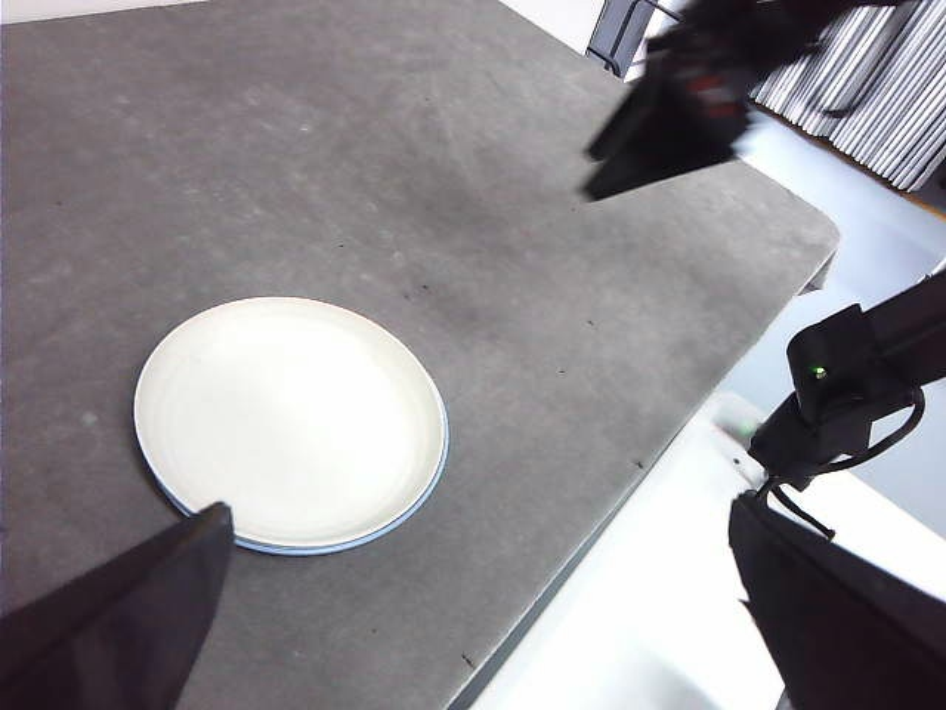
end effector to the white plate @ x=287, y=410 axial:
33.4 cm
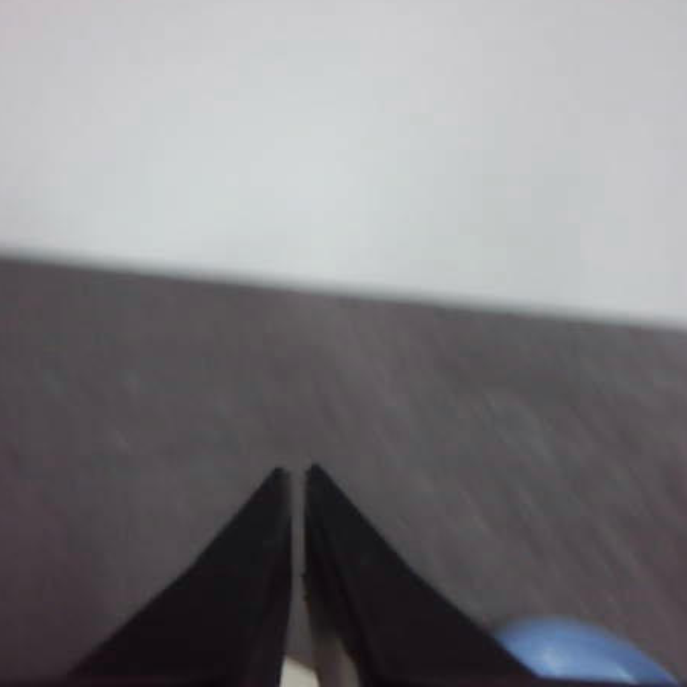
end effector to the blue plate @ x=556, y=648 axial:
26.8 cm
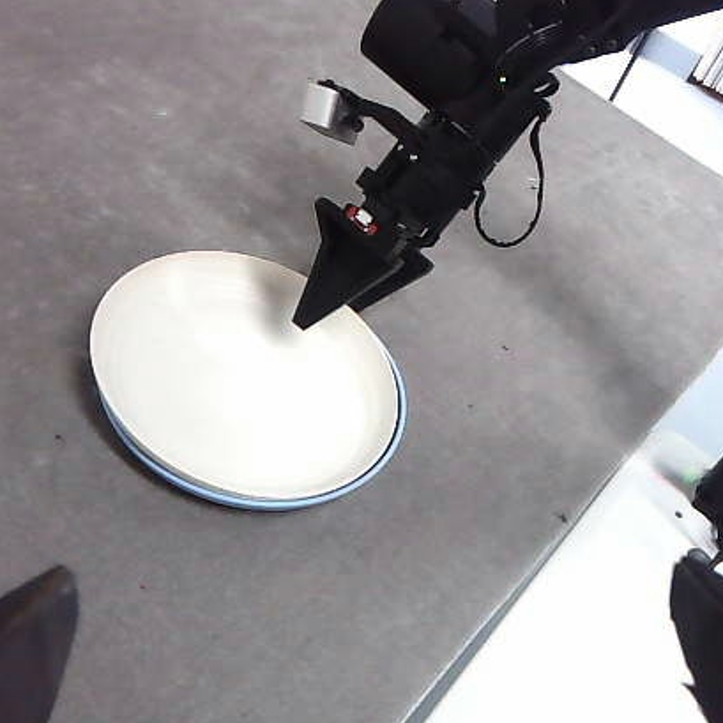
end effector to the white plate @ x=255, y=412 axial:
37.9 cm
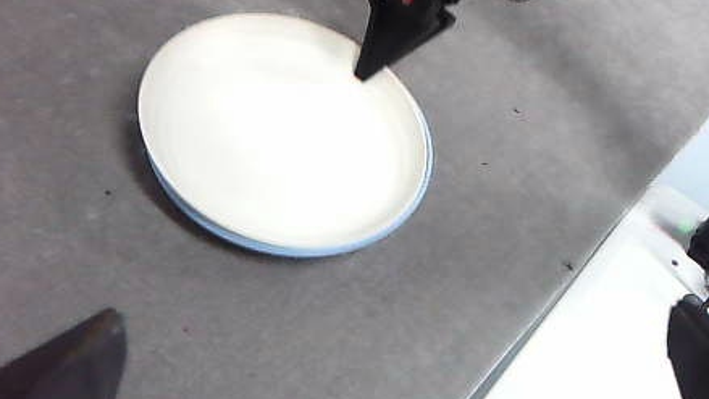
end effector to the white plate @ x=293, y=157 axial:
38.9 cm
